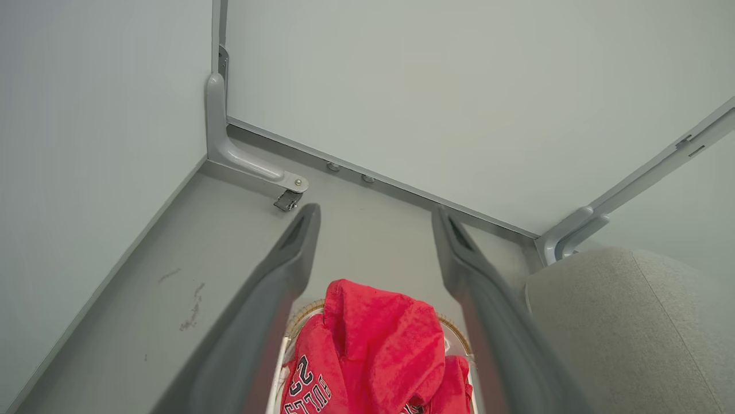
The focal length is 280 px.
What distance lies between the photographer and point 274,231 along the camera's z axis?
1.968ft

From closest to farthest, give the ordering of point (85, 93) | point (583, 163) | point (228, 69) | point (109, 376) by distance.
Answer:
point (85, 93) < point (109, 376) < point (228, 69) < point (583, 163)

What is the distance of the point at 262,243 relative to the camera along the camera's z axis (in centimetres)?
57.3

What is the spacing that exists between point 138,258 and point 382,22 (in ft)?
1.929

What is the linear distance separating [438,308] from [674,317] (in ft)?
1.290

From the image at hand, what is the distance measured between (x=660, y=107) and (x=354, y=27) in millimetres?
632

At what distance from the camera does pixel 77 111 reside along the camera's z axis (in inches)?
9.37

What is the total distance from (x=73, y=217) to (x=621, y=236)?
47.74 inches

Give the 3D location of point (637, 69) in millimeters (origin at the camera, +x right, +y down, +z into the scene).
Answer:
(496, -232, 495)

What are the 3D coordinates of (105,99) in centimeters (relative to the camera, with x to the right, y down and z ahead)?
(-26.2, -9.5, 26.6)

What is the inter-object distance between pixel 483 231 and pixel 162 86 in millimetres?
856

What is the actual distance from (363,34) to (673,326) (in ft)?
2.217

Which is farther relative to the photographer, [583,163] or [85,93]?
[583,163]

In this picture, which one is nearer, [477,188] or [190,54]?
[190,54]

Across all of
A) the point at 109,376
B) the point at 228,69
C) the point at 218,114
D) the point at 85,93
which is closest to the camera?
the point at 85,93

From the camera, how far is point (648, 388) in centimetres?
35.8

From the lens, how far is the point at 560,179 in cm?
69.5

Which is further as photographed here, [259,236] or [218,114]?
[259,236]

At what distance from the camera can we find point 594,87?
529 mm

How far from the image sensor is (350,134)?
656 mm

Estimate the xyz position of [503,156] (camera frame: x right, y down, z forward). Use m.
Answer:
(0.319, -0.093, 0.662)

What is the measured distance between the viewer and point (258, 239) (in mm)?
575

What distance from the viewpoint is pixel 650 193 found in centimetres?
69.9
